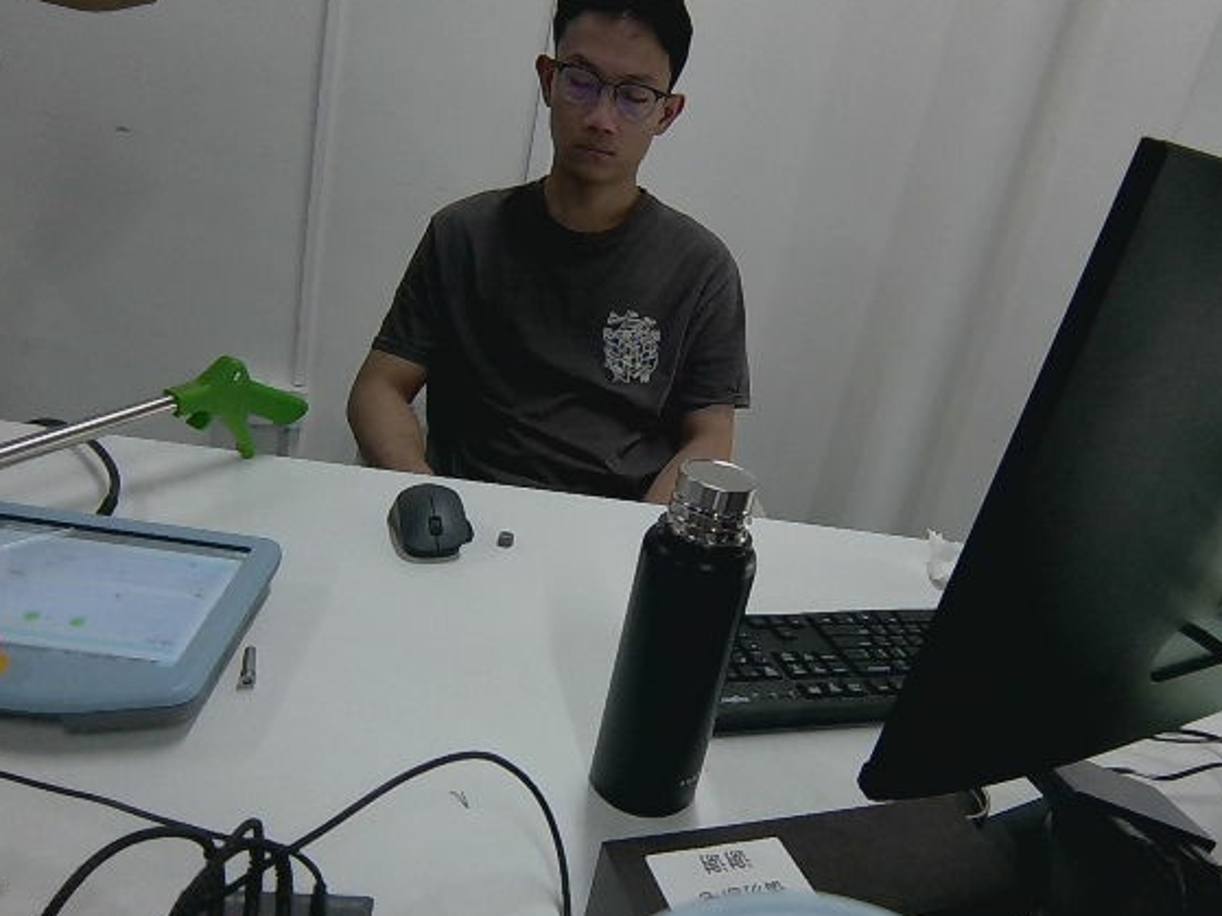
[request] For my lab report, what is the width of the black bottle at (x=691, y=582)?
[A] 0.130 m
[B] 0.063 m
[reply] [B]
